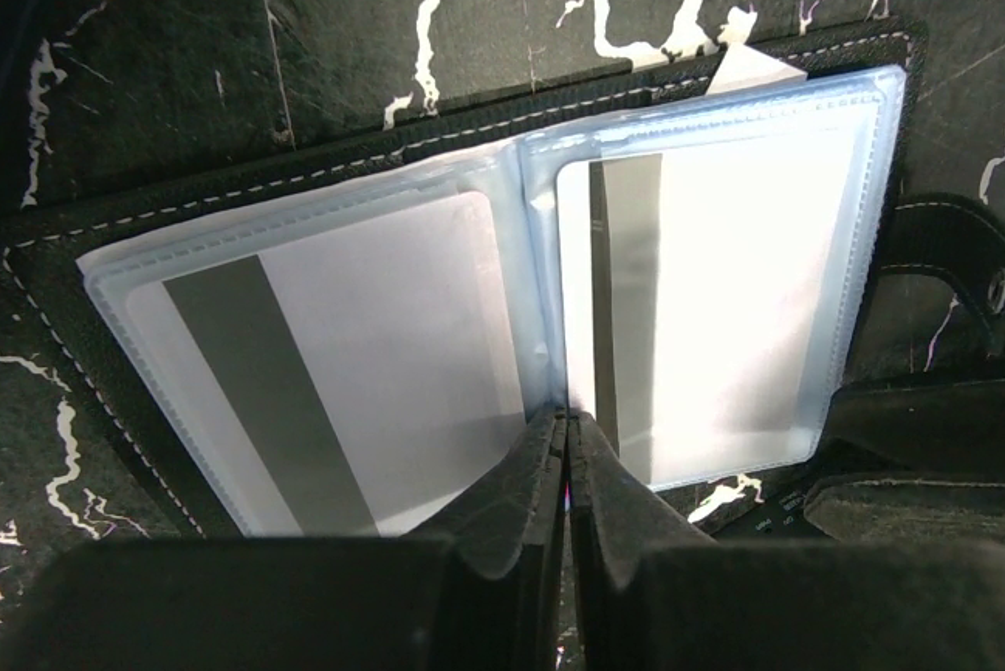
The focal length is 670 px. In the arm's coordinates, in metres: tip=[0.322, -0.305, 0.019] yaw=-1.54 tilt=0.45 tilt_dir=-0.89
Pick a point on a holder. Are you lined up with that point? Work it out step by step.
Holder: pixel (240, 196)
Spot straight below the gripper: (564, 422)
Offset right in the picture ≈ -0.051 m
Offset up in the picture ≈ 0.061 m
Picture right, in the arm's axes = (cos(yaw), sin(yaw)) = (cos(-1.54), sin(-1.54)) = (0.031, -1.000)
Picture up, in the arm's axes = (-sin(yaw), cos(yaw)) = (1.000, 0.031)
Move = offset right × picture right + offset up × picture up = -0.051 × (0.031, -1.000) + 0.061 × (1.000, 0.031) = (0.059, 0.053) m
Goal = tip + move = (0.322, -0.305) + (0.059, 0.053) = (0.381, -0.252) m
Distance to move = √(0.059² + 0.053²) = 0.079 m
Lined up (within 0.02 m)? 0.079 ≥ 0.02, so no
